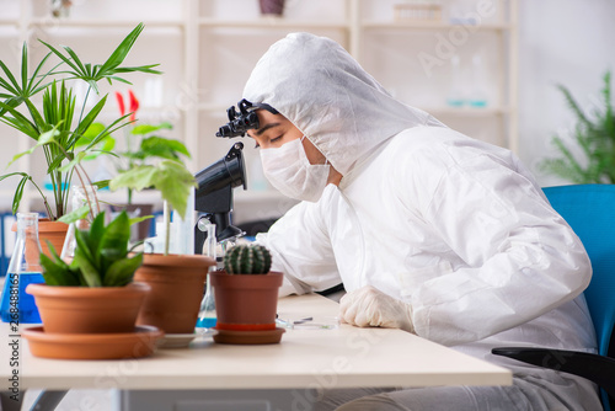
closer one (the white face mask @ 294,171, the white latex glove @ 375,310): The white latex glove
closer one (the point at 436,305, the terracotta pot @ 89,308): The terracotta pot @ 89,308
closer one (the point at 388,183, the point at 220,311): The point at 220,311
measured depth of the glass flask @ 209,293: 4.8 feet
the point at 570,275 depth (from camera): 5.3 feet
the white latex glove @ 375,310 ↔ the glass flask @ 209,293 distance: 0.8 feet
